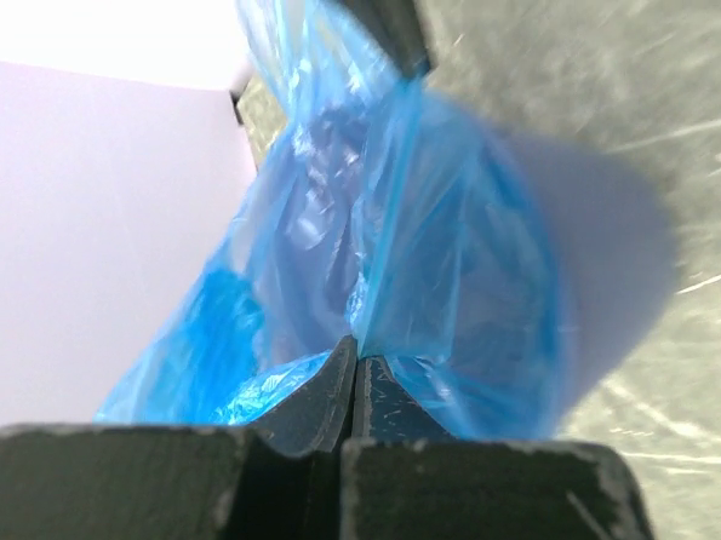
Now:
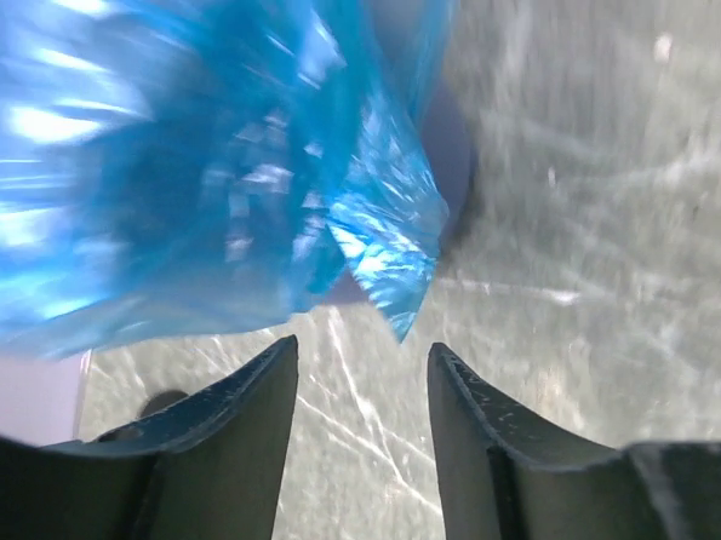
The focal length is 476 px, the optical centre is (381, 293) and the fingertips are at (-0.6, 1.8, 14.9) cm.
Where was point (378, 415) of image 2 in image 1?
[705, 430]
